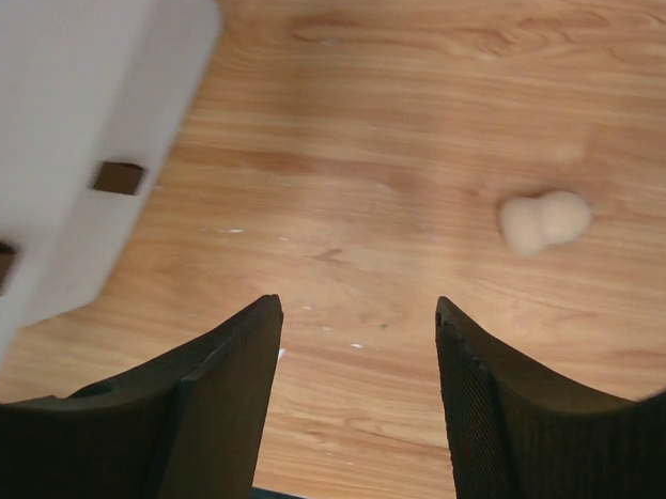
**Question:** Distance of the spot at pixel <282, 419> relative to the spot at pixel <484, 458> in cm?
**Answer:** 31.2 centimetres.

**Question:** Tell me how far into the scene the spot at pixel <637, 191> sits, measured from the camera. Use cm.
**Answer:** 28.2 centimetres.

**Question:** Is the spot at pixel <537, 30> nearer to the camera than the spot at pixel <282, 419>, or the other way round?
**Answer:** The spot at pixel <537, 30>.

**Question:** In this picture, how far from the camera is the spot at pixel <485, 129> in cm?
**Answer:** 30.0 centimetres.

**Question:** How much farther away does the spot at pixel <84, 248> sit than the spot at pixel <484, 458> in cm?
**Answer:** 24.6 centimetres.

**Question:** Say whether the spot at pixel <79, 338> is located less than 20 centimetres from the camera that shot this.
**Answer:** No.

